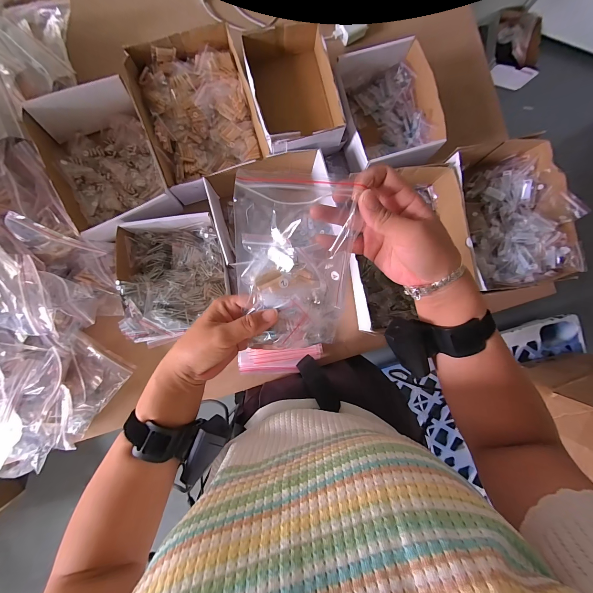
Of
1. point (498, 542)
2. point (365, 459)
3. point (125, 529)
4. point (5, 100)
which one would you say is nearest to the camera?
point (498, 542)

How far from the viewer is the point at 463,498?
0.170 m

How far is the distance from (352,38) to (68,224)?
699 millimetres

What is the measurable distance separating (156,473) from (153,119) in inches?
23.73

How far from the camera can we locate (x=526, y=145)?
21.25 inches

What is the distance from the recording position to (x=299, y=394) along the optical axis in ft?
1.233

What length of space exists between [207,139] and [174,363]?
1.641 ft

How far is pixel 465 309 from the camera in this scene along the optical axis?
0.262 m

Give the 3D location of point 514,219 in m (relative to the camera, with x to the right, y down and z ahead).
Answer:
(0.472, -0.166, 0.579)

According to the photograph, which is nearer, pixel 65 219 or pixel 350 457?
pixel 350 457

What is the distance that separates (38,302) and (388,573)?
58.6cm

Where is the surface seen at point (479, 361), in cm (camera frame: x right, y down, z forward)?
(18.6, 6.6, 27.2)

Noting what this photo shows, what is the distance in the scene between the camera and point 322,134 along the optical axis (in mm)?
484

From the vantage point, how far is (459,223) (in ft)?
1.718

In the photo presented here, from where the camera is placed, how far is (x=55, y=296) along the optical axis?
1.548ft

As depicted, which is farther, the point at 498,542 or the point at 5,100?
the point at 5,100

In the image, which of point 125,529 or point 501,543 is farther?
point 125,529

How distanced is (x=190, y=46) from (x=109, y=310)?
0.546 m

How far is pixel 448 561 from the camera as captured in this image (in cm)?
13.7

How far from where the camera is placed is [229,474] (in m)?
0.232

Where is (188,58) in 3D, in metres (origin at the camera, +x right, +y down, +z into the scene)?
(-0.217, -0.476, 0.536)

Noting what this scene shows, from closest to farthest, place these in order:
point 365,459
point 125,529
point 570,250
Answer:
point 365,459
point 125,529
point 570,250

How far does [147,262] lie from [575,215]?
2.741ft
